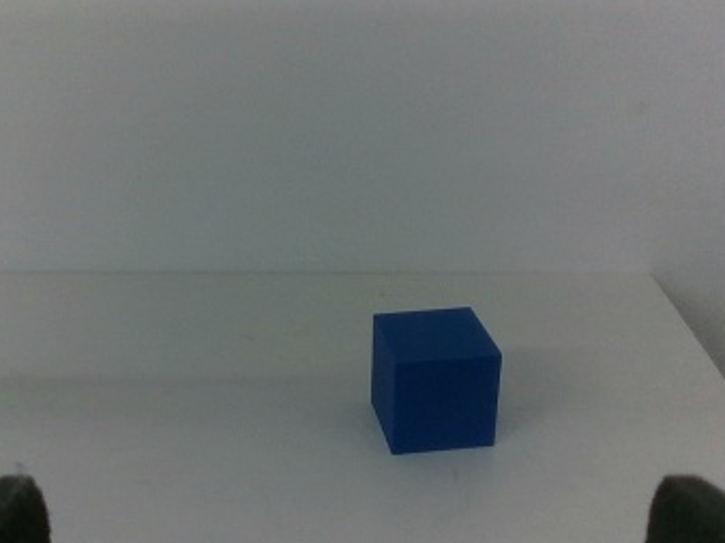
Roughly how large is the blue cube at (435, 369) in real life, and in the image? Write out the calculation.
Actual size ~ 6.6 cm
Edge pixels: (431, 312), (441, 449)
Size in the image = sqrt((441 - 431)**2 + (449 - 312)**2) = 137 px
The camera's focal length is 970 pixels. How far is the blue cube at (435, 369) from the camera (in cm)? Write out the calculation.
Distance = focal length * actual size / size in the image = 970 * 6.6 / 137 = 46.7 cm
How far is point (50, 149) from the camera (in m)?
0.619
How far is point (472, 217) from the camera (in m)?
0.631
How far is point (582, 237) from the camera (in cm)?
63.5
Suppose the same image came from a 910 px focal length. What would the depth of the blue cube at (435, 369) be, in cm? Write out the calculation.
Distance = focal length * actual size / size in the image = 910 * 6.6 / 137 = 43.8 cm
